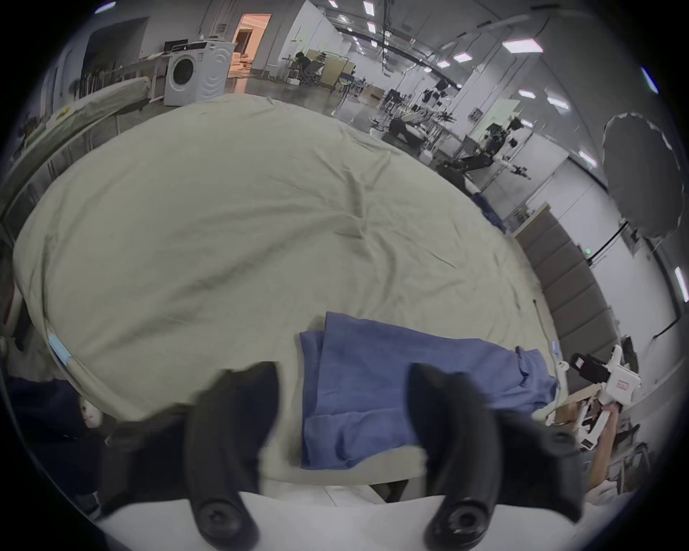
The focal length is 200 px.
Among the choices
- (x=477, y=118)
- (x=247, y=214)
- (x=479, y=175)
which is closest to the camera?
(x=247, y=214)

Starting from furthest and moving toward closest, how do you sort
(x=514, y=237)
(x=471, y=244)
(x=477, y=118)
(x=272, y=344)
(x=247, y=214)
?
1. (x=477, y=118)
2. (x=514, y=237)
3. (x=471, y=244)
4. (x=247, y=214)
5. (x=272, y=344)

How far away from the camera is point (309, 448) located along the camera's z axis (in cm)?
14.0

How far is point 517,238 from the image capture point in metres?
1.100

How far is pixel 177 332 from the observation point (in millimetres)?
146

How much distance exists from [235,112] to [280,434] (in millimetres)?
834

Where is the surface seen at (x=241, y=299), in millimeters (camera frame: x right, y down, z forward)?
(-107, 24, 195)

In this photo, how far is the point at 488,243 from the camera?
26.39 inches

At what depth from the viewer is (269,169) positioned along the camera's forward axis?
338mm

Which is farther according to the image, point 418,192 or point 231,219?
point 418,192

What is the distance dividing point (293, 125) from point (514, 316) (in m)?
0.908

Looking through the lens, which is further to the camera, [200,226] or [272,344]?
[200,226]

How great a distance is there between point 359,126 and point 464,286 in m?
3.510

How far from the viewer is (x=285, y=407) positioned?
0.157 metres

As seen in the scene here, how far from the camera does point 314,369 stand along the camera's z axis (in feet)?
0.611

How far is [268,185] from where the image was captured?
1.018 ft

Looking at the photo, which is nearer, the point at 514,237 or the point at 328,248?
the point at 328,248

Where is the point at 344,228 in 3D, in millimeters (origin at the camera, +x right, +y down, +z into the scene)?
(0, -78, 324)

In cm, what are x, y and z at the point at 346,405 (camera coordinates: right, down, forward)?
(0.2, 12.8, 17.6)

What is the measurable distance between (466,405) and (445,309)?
0.975 feet

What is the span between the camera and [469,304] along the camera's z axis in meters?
0.368

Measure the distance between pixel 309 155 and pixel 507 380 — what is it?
66.8 cm

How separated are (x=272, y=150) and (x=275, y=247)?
293 millimetres
